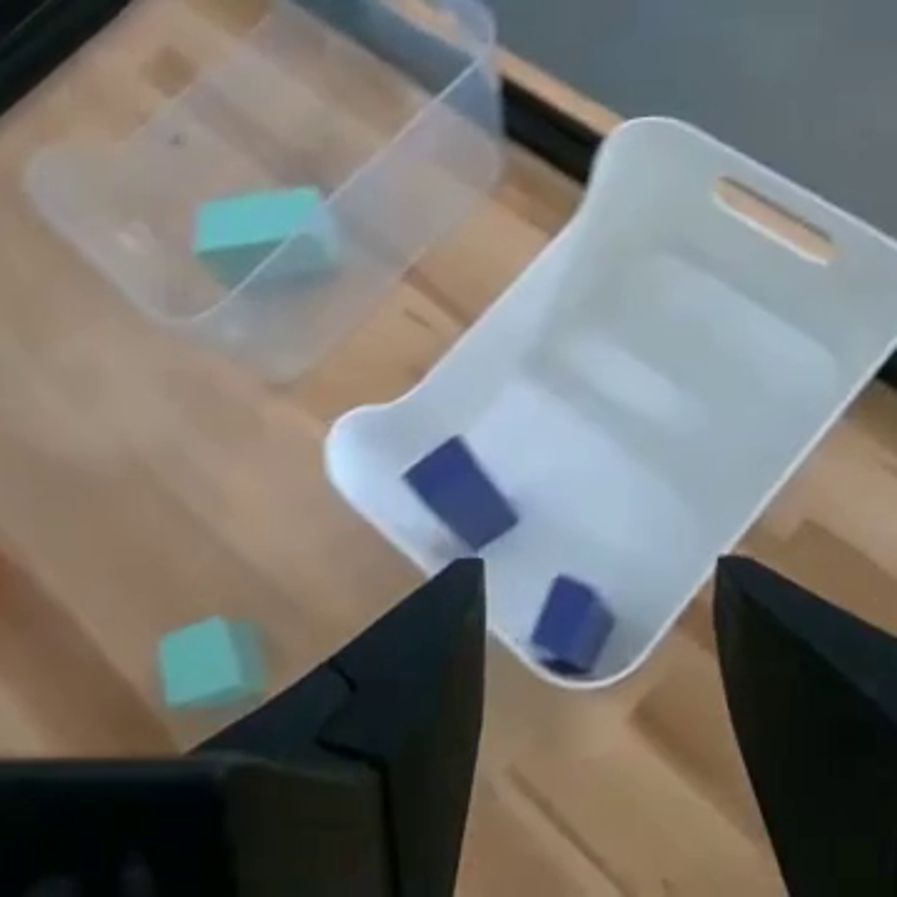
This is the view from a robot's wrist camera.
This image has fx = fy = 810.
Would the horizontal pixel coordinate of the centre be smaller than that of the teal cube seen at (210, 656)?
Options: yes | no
no

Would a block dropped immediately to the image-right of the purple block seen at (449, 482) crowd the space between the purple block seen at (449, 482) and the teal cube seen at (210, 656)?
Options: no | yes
no

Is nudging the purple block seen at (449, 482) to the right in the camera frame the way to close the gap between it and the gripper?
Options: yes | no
yes

